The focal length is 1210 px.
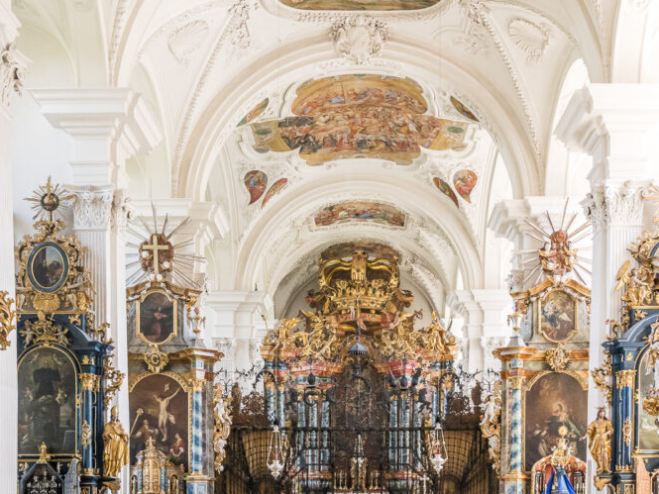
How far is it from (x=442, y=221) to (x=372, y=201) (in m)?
2.80

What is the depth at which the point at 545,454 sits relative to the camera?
70.7ft

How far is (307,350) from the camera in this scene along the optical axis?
29768 mm

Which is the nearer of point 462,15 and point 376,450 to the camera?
point 462,15

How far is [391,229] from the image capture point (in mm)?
37620

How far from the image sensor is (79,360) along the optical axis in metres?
16.0

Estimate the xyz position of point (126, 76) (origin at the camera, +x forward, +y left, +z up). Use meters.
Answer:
(16.97, 2.86, 2.40)

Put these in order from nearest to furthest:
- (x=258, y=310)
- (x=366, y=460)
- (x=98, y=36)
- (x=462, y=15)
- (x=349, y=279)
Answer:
(x=98, y=36) → (x=462, y=15) → (x=366, y=460) → (x=258, y=310) → (x=349, y=279)

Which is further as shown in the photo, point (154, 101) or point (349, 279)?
point (349, 279)

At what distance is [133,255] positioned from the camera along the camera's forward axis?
23431 mm

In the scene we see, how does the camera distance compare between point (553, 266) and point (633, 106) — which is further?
point (553, 266)

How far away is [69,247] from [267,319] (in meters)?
20.6

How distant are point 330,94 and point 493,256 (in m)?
7.68

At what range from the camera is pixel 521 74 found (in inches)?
829

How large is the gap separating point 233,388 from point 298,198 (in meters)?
7.27

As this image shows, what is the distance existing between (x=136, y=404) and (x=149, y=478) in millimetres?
1368

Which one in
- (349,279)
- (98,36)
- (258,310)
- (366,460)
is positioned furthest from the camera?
(349,279)

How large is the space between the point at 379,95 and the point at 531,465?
8687 millimetres

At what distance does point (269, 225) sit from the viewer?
31.1 m

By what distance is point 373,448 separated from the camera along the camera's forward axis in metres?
29.4

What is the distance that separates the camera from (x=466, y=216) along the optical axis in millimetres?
30909

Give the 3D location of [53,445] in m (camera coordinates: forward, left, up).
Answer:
(15.85, 3.68, -2.65)

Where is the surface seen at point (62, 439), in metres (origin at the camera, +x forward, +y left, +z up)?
(15.87, 3.55, -2.56)
